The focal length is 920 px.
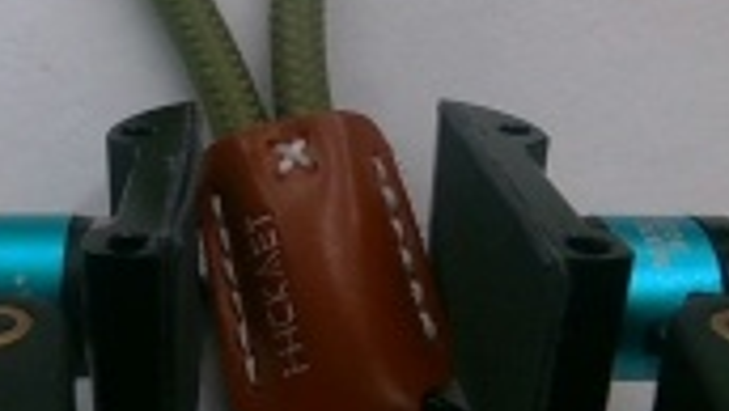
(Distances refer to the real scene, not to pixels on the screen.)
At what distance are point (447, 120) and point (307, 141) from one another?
1.5cm

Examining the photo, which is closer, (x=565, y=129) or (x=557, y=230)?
(x=557, y=230)

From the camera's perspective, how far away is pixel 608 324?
0.075 metres

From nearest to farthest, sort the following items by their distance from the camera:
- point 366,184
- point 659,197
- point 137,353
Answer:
point 137,353 → point 366,184 → point 659,197

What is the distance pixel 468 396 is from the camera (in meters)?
0.090

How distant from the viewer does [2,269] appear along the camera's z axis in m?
0.078

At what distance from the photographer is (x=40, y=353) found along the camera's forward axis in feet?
0.215

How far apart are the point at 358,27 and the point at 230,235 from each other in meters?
0.046

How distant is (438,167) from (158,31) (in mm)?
49

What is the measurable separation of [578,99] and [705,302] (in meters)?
0.055

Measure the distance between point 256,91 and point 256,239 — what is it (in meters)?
0.026

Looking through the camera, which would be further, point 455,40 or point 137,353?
point 455,40

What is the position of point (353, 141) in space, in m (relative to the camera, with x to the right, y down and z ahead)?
(-0.001, -0.007, 0.095)

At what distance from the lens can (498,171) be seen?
86mm

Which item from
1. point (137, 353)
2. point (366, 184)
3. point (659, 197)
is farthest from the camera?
point (659, 197)

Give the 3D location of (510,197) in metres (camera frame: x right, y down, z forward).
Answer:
(0.012, -0.001, 0.082)

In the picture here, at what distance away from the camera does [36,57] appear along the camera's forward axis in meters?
0.120

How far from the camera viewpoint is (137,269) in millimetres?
70

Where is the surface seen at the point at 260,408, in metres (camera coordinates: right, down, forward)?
(-0.010, 0.020, 0.089)

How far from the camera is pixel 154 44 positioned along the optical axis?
123 millimetres

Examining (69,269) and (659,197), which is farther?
(659,197)

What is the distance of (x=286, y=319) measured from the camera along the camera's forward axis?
90 mm
